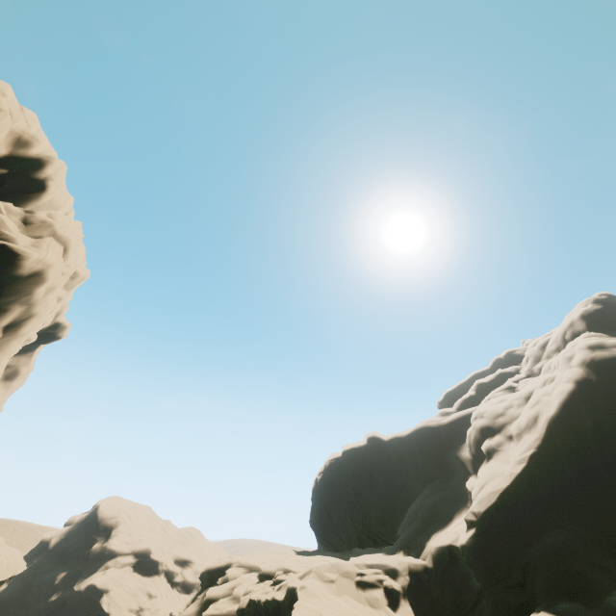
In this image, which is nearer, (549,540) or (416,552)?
(549,540)

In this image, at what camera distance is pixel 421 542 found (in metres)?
23.2

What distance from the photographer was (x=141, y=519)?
78.8 meters

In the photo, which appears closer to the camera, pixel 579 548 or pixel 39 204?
pixel 579 548

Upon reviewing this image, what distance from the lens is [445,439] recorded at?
1321 inches

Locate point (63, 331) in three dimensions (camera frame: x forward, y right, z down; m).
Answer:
(38.28, -30.45, 2.93)

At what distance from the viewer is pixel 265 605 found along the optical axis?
1784cm

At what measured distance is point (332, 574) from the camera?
1795 centimetres

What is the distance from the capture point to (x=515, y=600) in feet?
50.4

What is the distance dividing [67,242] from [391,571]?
34478 mm

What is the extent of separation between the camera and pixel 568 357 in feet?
83.8

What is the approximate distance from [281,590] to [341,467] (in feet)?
82.2

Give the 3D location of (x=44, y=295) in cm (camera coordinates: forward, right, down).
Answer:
(2517, -2151, -98)

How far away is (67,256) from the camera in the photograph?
86.4 ft

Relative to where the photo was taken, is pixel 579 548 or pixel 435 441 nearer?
pixel 579 548

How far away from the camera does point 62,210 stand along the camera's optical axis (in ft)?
94.1

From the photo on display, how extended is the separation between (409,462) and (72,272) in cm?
4030

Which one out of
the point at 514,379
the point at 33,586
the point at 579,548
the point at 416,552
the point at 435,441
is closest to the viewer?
the point at 579,548

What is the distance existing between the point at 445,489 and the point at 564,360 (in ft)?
50.6

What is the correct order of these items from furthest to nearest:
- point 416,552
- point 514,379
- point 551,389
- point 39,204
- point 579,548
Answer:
point 514,379 > point 39,204 > point 551,389 > point 416,552 > point 579,548

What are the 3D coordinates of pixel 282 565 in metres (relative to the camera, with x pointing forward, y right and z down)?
(21.23, -1.76, 17.75)

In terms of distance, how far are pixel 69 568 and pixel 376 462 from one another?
2902 inches

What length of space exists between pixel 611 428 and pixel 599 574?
28.7 feet
